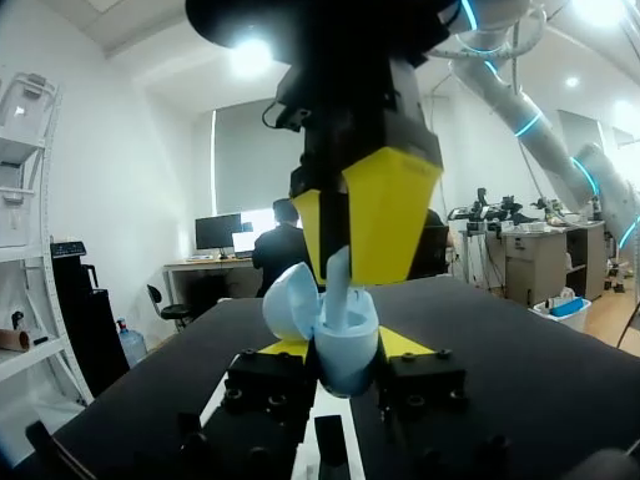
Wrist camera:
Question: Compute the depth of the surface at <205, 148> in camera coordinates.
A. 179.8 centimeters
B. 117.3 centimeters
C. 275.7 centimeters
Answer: C

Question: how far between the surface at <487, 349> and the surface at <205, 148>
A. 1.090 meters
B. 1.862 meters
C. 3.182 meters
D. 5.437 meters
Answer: C

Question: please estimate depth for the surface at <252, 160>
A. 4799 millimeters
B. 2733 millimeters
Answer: B

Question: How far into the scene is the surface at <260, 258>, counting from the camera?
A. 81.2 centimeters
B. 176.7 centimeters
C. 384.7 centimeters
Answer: B

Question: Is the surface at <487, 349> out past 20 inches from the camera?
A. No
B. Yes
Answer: A

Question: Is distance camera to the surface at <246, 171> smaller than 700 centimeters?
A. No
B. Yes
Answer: B

